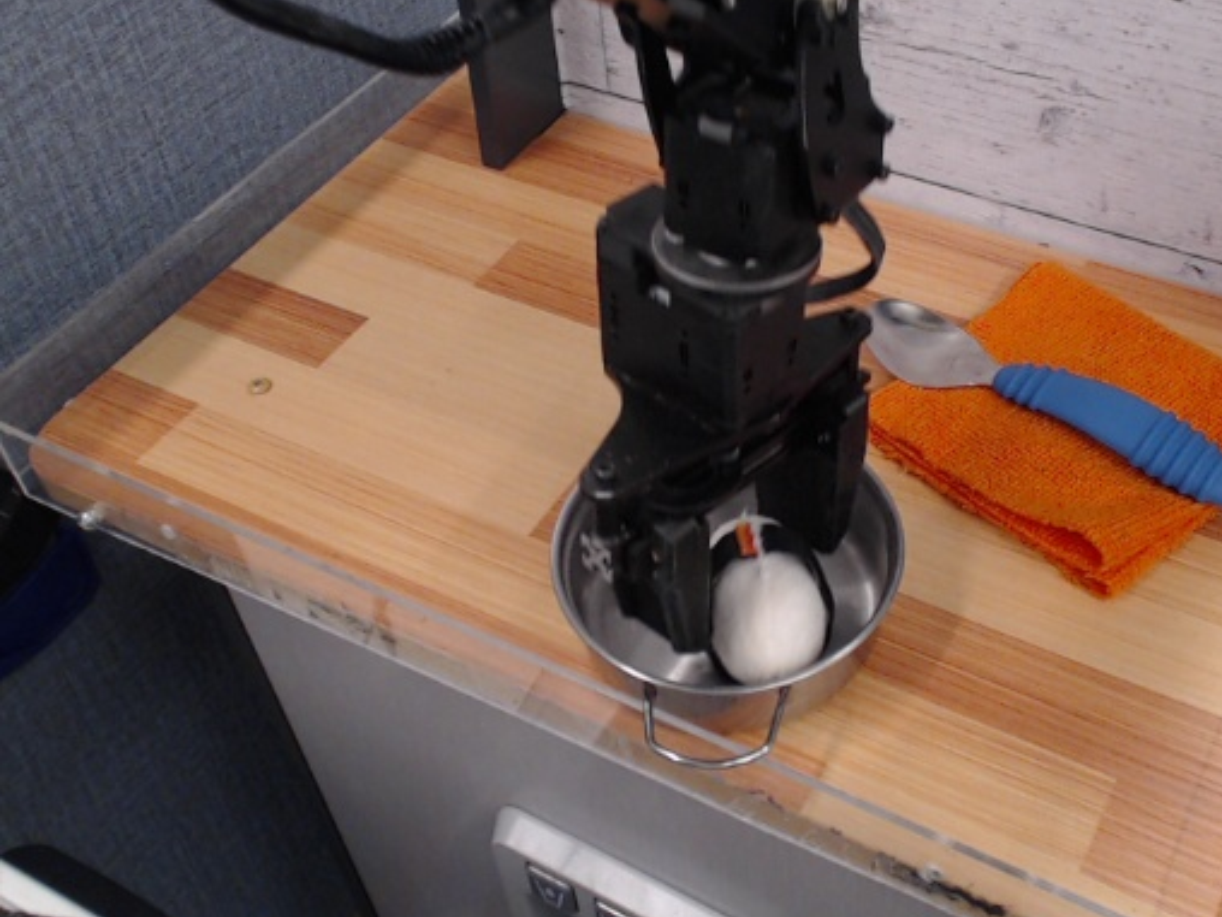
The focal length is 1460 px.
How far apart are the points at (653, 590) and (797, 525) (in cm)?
5.8
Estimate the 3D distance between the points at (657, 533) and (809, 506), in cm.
7.6
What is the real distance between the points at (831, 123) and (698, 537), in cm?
10.6
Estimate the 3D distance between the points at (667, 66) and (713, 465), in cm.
10.3
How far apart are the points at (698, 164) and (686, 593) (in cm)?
10.8
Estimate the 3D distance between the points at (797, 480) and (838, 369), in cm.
3.6
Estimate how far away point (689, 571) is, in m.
0.36
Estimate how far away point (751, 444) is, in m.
0.38
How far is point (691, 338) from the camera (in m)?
0.35
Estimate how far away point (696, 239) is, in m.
0.34
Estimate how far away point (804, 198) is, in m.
0.33
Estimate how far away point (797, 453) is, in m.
0.41
